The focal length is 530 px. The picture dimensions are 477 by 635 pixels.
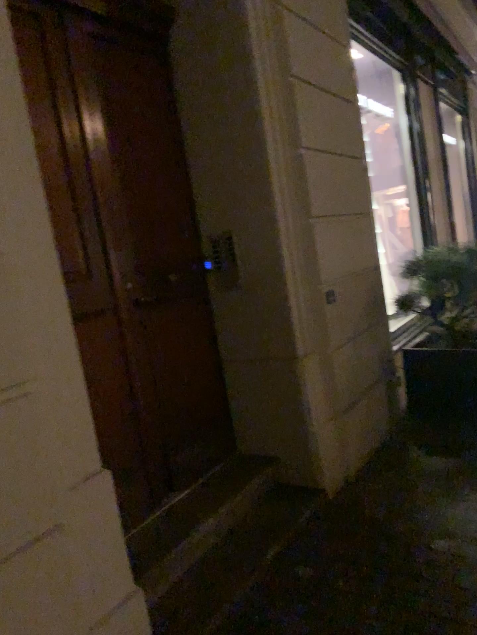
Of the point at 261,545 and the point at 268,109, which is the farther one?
the point at 268,109

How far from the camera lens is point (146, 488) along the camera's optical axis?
8.16ft

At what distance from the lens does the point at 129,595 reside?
1667 mm

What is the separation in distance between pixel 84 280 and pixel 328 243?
1.44 metres

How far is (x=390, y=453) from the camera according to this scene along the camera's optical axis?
331 centimetres

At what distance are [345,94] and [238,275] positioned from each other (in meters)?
1.43

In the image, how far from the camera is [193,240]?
3.00 m

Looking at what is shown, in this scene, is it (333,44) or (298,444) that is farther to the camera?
(333,44)

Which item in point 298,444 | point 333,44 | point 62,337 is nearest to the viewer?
point 62,337

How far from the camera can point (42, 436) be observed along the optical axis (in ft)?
4.57

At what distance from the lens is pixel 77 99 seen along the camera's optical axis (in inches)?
92.7

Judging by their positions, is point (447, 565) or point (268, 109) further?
point (268, 109)

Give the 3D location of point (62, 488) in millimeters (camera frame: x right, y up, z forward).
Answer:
(-478, -487, 1443)

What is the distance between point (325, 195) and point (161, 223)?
0.98m

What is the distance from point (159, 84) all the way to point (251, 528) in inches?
92.5

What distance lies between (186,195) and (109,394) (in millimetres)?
1221

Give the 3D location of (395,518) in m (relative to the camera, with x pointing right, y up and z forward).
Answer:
(0.76, -1.00, 2.54)

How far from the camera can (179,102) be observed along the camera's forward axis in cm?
295

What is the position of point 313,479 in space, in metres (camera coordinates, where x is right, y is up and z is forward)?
(0.42, -0.93, 2.91)

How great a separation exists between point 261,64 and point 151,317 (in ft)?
4.63

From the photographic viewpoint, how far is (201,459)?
2.85 meters

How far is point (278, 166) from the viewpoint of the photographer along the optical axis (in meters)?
2.78

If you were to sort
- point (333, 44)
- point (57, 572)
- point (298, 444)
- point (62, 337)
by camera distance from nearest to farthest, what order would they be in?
point (57, 572)
point (62, 337)
point (298, 444)
point (333, 44)
